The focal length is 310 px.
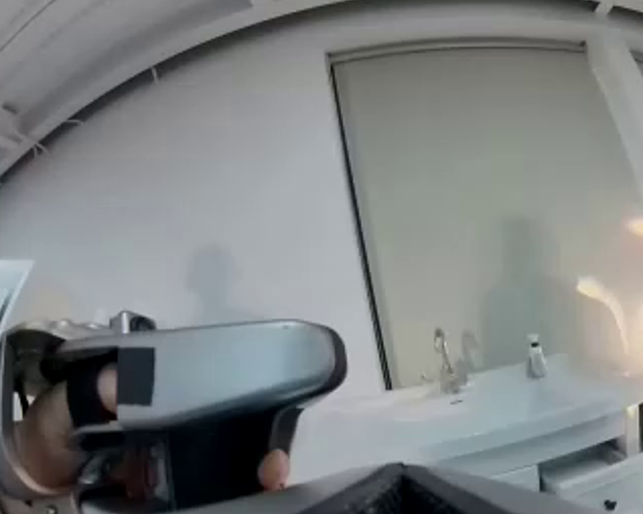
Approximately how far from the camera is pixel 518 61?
1.369 meters

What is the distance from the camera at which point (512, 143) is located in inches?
50.16

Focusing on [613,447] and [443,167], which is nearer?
[613,447]

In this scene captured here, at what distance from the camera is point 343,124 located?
4.888 ft

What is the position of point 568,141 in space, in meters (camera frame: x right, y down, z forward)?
(1.174, -0.652, 1.207)

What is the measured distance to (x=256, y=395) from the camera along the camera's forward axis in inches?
3.64

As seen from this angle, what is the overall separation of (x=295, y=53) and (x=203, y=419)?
1748mm

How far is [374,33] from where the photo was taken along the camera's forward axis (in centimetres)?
150.2

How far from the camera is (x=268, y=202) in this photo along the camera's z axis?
1325mm

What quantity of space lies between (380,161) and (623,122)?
1334mm

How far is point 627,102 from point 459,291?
139.8cm

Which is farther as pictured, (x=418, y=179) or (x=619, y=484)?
(x=418, y=179)

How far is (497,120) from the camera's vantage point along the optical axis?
131.6 centimetres

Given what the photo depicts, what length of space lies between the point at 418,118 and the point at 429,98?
5.38 inches

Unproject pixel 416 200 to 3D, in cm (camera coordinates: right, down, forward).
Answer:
(40.6, -26.0, 132.1)

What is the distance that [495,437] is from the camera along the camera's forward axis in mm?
507

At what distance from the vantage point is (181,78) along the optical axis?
163.5 cm

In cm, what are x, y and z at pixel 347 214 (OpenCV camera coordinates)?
(9.9, -16.8, 123.3)

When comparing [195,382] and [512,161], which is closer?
[195,382]

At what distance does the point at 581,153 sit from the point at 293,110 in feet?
4.584

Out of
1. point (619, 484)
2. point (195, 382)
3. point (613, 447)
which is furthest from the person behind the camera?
point (613, 447)

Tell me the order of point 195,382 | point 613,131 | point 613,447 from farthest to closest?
point 613,131 → point 613,447 → point 195,382

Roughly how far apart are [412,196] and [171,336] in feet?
4.392
